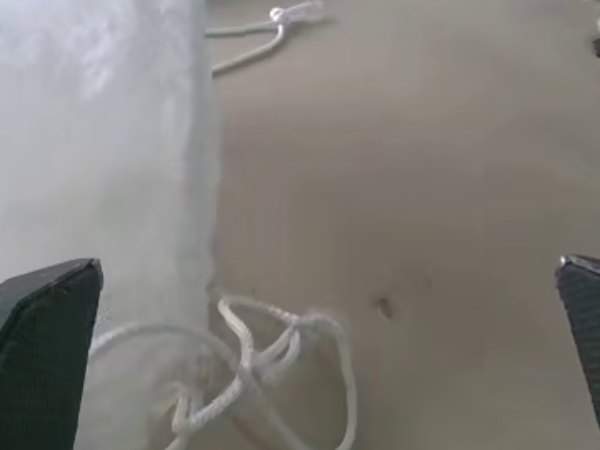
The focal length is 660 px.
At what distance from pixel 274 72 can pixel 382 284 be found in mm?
125

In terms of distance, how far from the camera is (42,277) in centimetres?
8.4

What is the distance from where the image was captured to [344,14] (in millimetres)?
336

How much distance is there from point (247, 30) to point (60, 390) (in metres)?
0.251

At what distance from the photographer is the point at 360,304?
0.609ft

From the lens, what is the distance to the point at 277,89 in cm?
27.2

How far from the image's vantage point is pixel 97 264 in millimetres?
99

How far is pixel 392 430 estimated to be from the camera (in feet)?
0.508

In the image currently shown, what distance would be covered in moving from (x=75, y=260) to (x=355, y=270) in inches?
4.46

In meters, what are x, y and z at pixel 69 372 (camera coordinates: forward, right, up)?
(0.082, -0.029, -0.019)

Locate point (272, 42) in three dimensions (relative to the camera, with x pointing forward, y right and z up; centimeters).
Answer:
(30.0, -1.3, 8.2)

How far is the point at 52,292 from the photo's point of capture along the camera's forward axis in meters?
0.080

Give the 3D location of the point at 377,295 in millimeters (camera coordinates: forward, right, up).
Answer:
(190, 22, -20)

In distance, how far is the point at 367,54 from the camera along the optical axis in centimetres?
30.8

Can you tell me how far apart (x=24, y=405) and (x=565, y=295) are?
0.080 meters

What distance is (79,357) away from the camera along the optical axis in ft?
0.282
